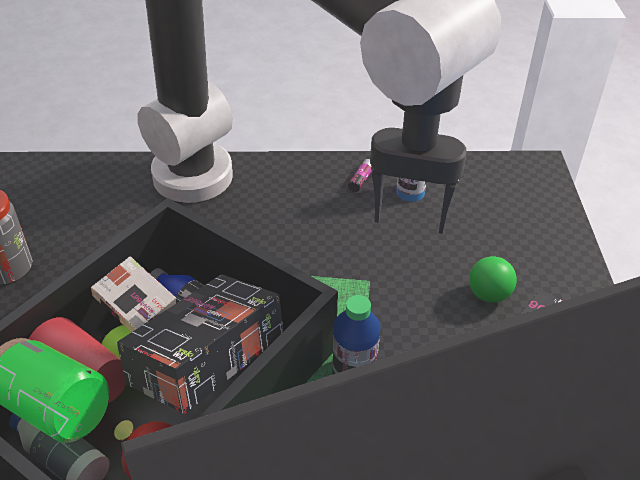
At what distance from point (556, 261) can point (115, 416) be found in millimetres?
685

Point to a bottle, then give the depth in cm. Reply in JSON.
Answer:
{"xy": [355, 335], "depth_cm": 93.5}

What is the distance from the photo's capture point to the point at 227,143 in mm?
2490

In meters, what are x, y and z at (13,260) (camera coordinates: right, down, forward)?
(-0.445, 0.030, 1.108)

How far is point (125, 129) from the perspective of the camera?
2.541 m

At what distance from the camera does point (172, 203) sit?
1085 mm

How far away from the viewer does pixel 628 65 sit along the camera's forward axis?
286.1cm

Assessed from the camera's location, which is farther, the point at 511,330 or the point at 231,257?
the point at 231,257

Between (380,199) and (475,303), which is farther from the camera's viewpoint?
(475,303)

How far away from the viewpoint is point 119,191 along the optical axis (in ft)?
4.228

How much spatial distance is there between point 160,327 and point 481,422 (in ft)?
1.559

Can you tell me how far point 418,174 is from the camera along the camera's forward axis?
2.954 feet

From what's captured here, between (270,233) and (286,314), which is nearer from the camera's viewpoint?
(286,314)

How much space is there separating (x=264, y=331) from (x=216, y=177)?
417 mm

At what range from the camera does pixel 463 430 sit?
0.501m

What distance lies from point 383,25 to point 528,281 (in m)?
0.531

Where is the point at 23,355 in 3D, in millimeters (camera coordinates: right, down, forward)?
(-330, 128, 849)

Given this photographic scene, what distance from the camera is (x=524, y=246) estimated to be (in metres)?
1.201
